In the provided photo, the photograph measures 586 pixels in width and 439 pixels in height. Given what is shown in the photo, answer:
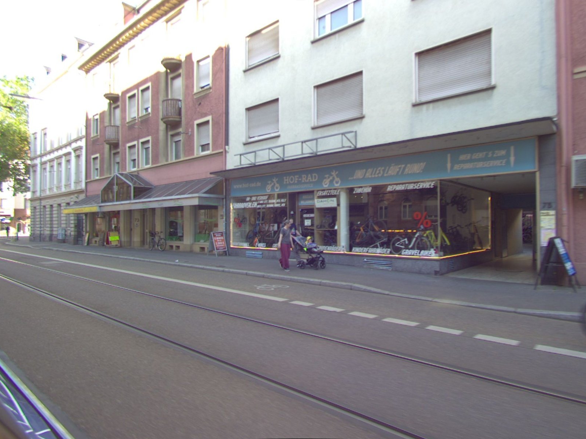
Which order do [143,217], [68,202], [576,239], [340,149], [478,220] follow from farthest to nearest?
[68,202] > [143,217] > [478,220] > [340,149] > [576,239]

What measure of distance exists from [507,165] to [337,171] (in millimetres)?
5394

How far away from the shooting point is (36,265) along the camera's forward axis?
15.2 meters

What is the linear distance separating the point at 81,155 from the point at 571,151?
31980 mm

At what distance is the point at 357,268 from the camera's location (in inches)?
475

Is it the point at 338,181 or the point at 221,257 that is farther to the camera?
the point at 221,257

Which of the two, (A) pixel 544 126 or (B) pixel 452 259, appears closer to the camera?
(A) pixel 544 126

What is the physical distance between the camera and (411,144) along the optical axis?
1028cm

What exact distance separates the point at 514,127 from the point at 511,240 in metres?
10.6

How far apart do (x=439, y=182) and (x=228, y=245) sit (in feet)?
32.7

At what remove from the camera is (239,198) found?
678 inches

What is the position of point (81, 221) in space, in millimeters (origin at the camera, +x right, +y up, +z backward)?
(-17344, -167, -30528)

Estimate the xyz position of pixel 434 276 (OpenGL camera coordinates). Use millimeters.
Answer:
(4023, -1577, -10255)

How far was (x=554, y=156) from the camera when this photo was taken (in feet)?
28.1

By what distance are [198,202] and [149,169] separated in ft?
25.3

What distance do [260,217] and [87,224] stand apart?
1833 centimetres

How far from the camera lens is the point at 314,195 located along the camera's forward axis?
1366 centimetres

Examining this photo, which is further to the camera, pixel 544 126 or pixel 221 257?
pixel 221 257

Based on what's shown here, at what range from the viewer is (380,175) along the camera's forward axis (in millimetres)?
11696

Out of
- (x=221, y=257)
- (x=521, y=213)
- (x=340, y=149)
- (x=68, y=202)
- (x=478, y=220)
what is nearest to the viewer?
(x=340, y=149)

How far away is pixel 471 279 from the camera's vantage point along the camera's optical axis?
982 centimetres

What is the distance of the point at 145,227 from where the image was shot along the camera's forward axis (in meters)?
23.9

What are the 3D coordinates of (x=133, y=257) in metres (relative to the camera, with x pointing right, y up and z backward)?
(-7.72, -1.80, -17.98)
